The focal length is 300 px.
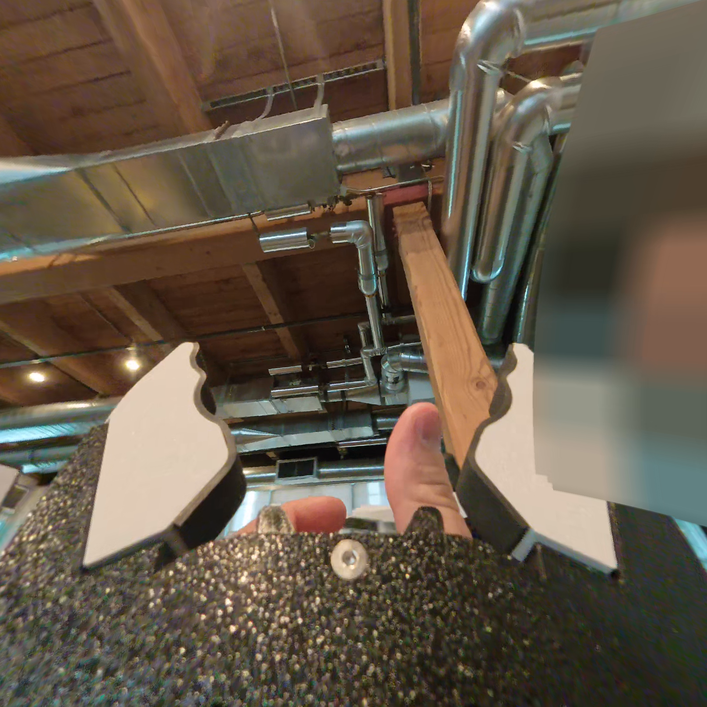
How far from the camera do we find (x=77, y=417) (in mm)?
3484

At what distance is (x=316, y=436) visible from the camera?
3.78 m

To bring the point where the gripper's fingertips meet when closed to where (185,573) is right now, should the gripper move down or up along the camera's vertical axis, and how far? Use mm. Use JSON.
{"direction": "down", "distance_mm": 45}

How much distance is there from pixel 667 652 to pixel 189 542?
0.265 ft

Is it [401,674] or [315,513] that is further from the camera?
[315,513]

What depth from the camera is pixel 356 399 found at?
3263 mm

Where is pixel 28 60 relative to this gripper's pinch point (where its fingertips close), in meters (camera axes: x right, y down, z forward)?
(-1.819, -1.626, 1.516)

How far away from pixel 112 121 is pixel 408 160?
6.342 ft

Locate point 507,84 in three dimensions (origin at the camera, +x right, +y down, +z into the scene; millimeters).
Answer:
(839, -1468, 1618)

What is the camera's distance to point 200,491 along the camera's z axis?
0.06m

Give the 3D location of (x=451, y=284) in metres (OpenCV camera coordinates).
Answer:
(0.406, -0.287, 1.228)

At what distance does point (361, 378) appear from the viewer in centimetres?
306.3

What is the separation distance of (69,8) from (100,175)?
1018 mm

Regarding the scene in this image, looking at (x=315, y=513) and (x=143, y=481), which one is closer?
(x=143, y=481)

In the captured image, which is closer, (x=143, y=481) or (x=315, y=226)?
(x=143, y=481)

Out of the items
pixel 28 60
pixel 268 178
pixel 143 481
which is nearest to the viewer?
pixel 143 481

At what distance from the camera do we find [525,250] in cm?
176.4

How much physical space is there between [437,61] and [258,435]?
3.82 m

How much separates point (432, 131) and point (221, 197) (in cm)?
102.1

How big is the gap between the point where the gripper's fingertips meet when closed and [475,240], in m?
1.66

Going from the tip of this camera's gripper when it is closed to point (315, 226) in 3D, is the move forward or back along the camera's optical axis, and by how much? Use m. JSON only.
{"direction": "forward", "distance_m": 1.706}

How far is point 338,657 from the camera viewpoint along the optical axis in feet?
0.13

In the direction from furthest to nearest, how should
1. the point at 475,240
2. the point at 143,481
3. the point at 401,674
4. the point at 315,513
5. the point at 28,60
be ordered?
1. the point at 28,60
2. the point at 475,240
3. the point at 315,513
4. the point at 143,481
5. the point at 401,674

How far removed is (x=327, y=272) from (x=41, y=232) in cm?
183.5

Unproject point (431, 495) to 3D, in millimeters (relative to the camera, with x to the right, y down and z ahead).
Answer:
(23, 42, 88)

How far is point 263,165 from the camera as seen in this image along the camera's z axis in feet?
4.39

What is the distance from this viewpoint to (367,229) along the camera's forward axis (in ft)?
5.10
